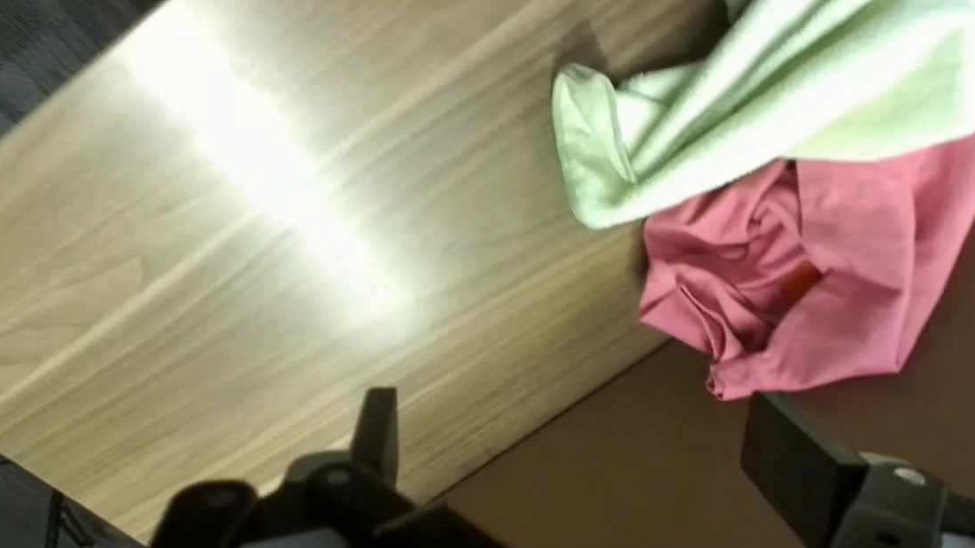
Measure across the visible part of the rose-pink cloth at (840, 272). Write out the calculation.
True size: about 12.4 cm
Edge pixels: (813, 161), (866, 375)
Apparent size = sqrt((866 - 813)^2 + (375 - 161)^2) = 220 px
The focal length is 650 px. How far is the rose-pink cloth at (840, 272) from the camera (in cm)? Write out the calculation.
Depth = focal length * true size / apparent size = 650 * 12.4 / 220 = 36.6 cm
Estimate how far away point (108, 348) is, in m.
0.420
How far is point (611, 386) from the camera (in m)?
0.494
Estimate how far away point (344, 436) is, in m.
0.489
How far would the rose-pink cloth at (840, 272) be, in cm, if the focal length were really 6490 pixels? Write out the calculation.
Depth = focal length * true size / apparent size = 6490 * 12.4 / 220 = 365.8 cm
